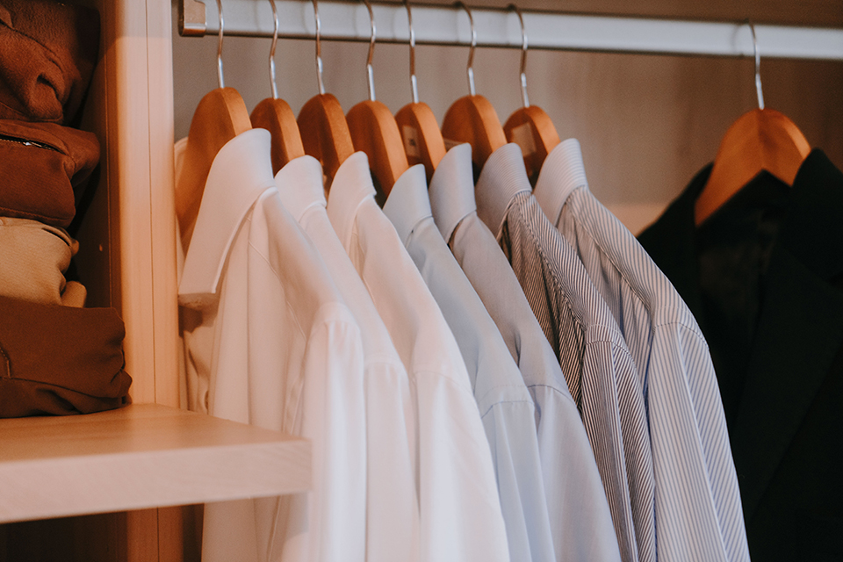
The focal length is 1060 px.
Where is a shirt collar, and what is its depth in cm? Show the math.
Pixel: (224, 210)
Edge pixels: (185, 303), (257, 129)
Span in pixels = √((257 − 185)² + (303 − 129)²) = 188 px
Real span ≈ 14.4 cm
Distance from the camera = focal length × real span / span in pixels = 1060 × 14.4 / 188 = 81.2 cm
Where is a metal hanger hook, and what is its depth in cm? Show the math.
Pixel: (757, 66)
Edge pixels: (751, 20), (761, 108)
Span in pixels = √((761 − 751)² + (108 − 20)²) = 89 px
Real span ≈ 8.5 cm
Distance from the camera = focal length × real span / span in pixels = 1060 × 8.5 / 89 = 101.2 cm
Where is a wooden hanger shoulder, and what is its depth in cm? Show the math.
Pixel: (205, 147)
Edge pixels: (183, 237), (230, 88)
Span in pixels = √((230 − 183)² + (237 − 88)²) = 156 px
Real span ≈ 12.8 cm
Distance from the camera = focal length × real span / span in pixels = 1060 × 12.8 / 156 = 87.0 cm
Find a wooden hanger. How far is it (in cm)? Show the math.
Pixel: (752, 152)
Edge pixels: (699, 224), (778, 111)
Span in pixels = √((778 − 699)² + (224 − 111)²) = 138 px
Real span ≈ 13.4 cm
Distance from the camera = focal length × real span / span in pixels = 1060 × 13.4 / 138 = 102.9 cm
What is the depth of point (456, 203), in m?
0.877
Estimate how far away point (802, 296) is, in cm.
90.8
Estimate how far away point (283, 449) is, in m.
0.614
